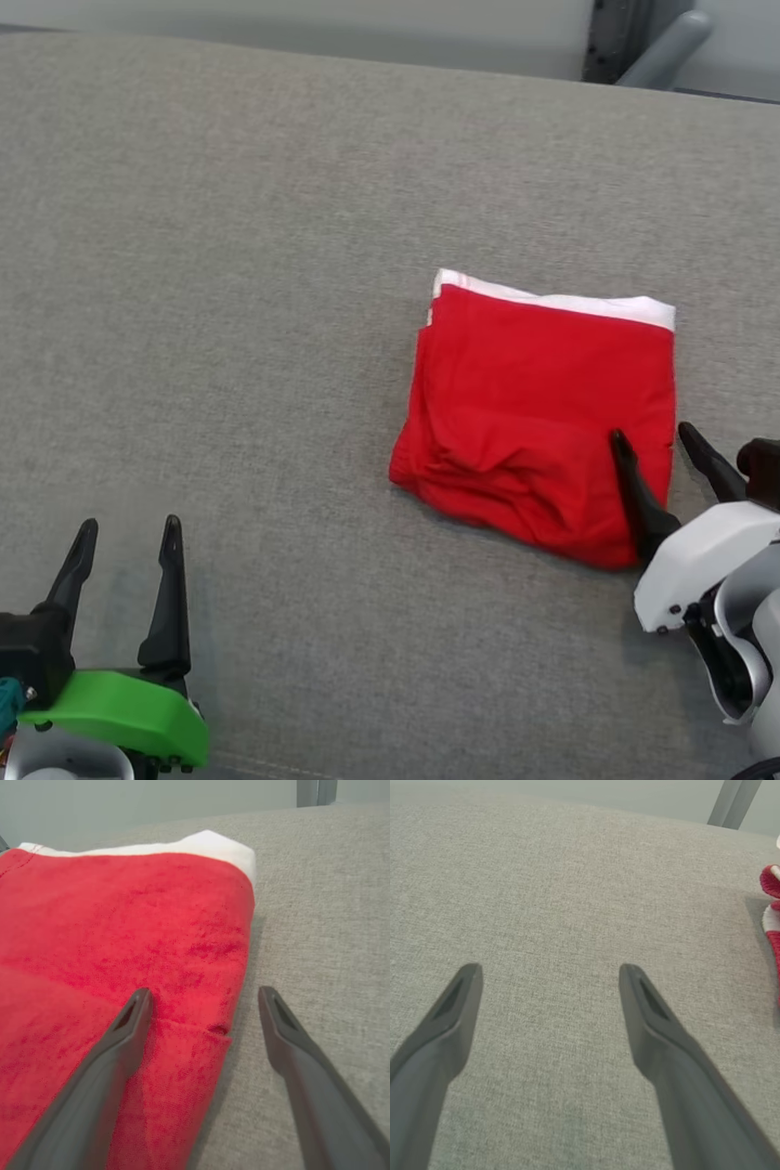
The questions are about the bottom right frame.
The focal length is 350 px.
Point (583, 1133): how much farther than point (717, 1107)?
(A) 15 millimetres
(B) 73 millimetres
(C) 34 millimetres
(B)
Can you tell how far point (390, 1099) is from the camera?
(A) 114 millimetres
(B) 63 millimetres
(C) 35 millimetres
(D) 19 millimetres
(B)
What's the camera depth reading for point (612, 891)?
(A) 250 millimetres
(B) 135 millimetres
(A)
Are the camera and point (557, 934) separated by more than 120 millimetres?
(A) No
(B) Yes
(B)
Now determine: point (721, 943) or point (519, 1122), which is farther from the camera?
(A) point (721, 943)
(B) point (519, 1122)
(A)
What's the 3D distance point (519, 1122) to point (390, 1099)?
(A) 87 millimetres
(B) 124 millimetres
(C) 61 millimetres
(A)
